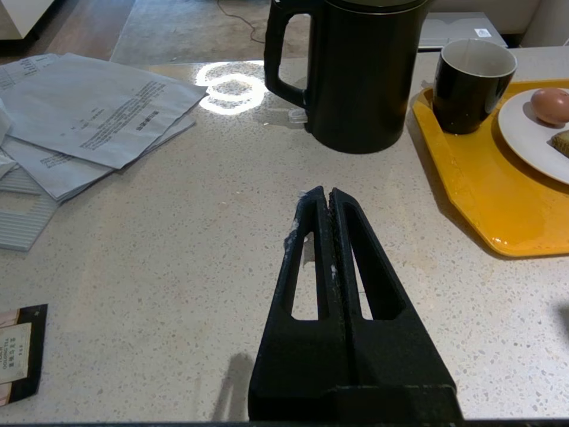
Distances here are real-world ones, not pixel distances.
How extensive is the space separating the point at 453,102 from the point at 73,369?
1.691 feet

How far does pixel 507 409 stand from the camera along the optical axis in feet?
1.02

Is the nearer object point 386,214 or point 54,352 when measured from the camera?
point 54,352

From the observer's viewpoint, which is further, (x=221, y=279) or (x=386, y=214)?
(x=386, y=214)

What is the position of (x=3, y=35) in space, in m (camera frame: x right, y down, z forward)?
(-1.676, -1.063, 2.285)

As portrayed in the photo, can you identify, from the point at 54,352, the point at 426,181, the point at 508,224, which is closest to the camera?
the point at 54,352

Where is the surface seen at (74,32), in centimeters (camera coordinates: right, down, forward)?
(-132.3, -113.6, 240.5)

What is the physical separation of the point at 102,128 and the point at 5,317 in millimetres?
282

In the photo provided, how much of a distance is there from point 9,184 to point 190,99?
0.27 metres

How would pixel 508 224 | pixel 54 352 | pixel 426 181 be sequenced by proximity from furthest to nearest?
1. pixel 426 181
2. pixel 508 224
3. pixel 54 352

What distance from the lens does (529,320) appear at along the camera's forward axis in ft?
1.17

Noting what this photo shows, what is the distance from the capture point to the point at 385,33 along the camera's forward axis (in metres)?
0.39

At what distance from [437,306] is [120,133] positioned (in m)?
0.46

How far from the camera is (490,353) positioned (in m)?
0.34

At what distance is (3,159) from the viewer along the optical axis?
49.4cm

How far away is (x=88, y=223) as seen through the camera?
446mm

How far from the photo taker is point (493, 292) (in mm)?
375

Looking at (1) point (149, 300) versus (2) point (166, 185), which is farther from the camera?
(2) point (166, 185)

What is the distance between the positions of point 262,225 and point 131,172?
196 millimetres

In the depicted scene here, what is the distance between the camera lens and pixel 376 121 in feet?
1.55

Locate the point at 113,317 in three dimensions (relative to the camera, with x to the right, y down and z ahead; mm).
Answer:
(-168, 102, 372)

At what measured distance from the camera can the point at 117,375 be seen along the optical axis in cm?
33.8

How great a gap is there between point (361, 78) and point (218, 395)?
35.7 cm
